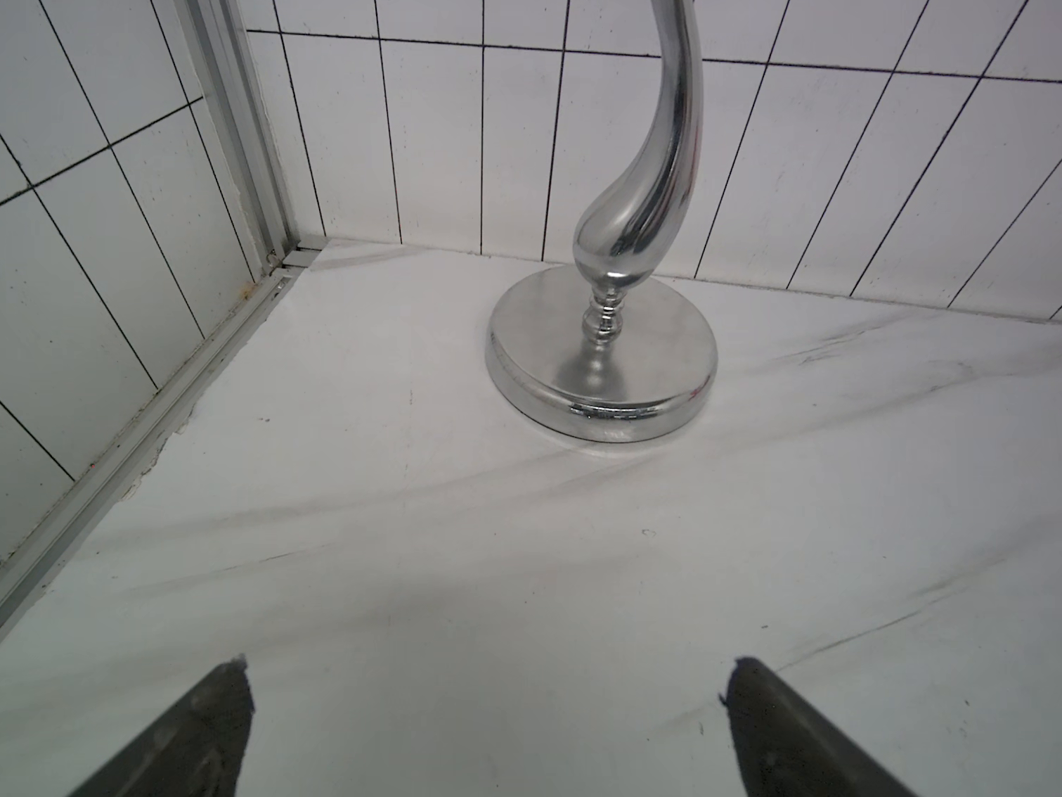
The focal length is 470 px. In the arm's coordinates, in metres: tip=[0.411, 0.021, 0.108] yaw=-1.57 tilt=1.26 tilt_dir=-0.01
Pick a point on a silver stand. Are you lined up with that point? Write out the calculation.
Silver stand: pixel (599, 368)
Spot straight below the gripper: (464, 777)
Error right in the picture ≈ 0.075 m
Error up in the picture ≈ 0.176 m
Picture right, in the arm's axes = (cos(yaw), sin(yaw)) = (cos(-1.57), sin(-1.57)) = (0.001, -1.000)
Picture up, in the arm's axes = (-sin(yaw), cos(yaw)) = (1.000, 0.001)
Move = error right * picture right + error up * picture up = 0.075 * (0.001, -1.000) + 0.176 * (1.000, 0.001) = (0.176, -0.075) m
Goal = tip + move = (0.411, 0.021) + (0.176, -0.075) = (0.587, -0.054) m
Length of the move = sqrt(0.176^2 + (-0.075)^2) = 0.191 m
Lined up (within 0.02 m)? 0.191 >= 0.02, so no
